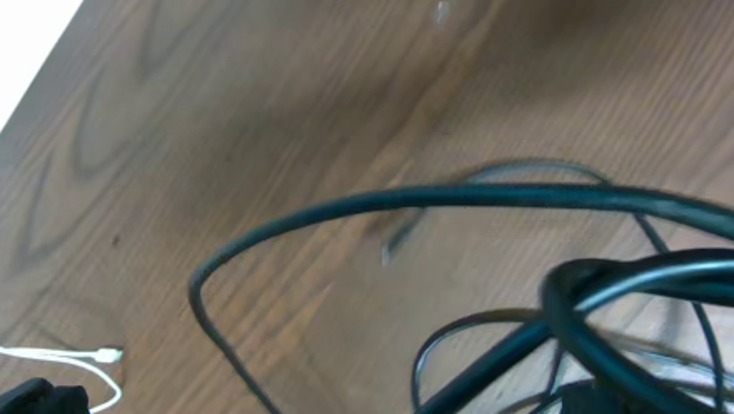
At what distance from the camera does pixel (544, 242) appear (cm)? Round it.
It's roughly 36 cm from the lens.
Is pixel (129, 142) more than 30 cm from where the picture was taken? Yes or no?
Yes
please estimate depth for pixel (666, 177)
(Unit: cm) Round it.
Estimated at 36 cm.
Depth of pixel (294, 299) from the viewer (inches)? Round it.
Maybe 15 in.
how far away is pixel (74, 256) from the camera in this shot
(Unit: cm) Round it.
It's about 44 cm away.
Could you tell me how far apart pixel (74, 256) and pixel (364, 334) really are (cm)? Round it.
I get 26 cm.
